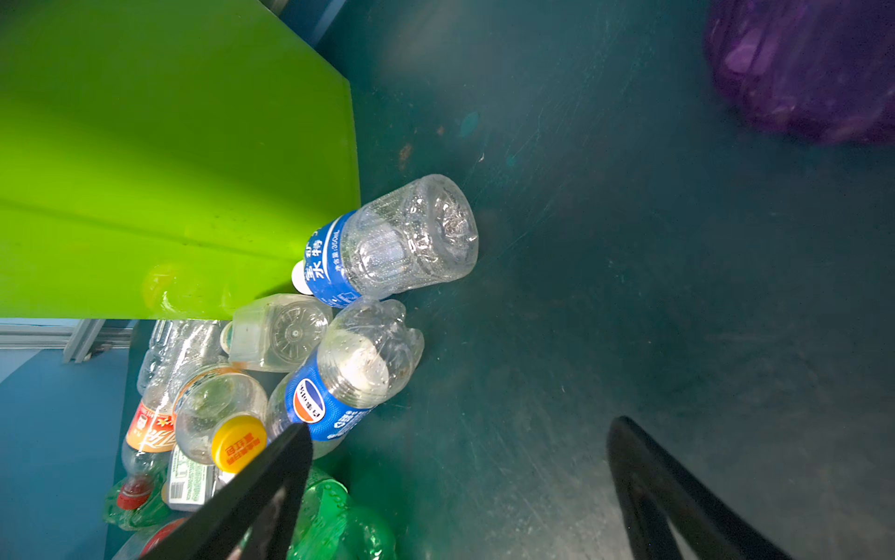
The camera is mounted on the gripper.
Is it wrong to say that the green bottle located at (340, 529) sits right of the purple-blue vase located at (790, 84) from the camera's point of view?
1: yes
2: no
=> 1
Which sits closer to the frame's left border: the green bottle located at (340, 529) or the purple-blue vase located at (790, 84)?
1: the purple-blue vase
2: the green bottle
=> 2
